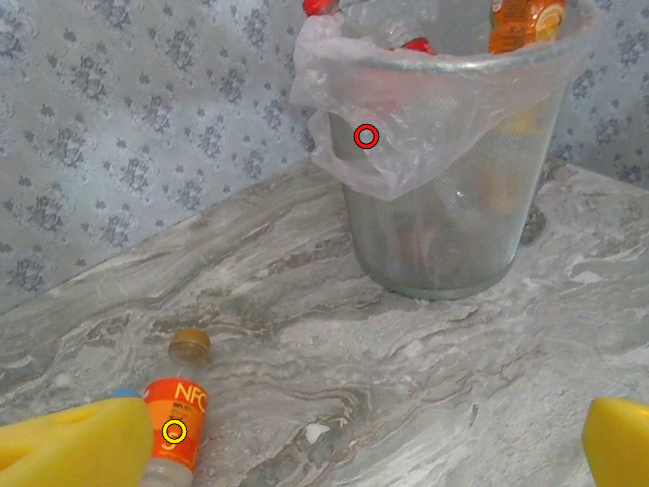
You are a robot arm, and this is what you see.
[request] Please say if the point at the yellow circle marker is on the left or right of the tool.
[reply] Looks like left.
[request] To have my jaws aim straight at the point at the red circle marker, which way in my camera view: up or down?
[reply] Up in the wrist-cam view.
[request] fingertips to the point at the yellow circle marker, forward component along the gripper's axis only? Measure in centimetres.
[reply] 18.8cm more.
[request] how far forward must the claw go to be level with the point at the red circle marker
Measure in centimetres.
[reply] It's 28.5cm.
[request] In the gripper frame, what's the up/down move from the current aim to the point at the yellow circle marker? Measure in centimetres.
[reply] A correction of 20.8cm down.
